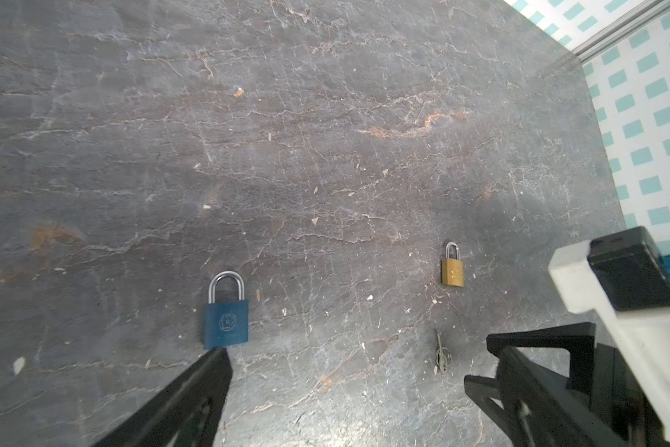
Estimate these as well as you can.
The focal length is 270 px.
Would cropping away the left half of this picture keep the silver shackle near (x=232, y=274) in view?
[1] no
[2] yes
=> [1]
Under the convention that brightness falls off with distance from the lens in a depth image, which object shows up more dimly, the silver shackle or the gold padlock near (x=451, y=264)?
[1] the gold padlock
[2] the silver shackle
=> [1]
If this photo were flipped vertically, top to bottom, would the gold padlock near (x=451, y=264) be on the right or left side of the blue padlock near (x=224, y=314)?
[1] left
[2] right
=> [2]
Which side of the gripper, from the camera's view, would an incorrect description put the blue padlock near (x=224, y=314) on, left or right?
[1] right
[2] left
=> [1]
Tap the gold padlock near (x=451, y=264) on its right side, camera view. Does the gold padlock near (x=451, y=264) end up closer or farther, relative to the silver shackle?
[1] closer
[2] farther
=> [1]
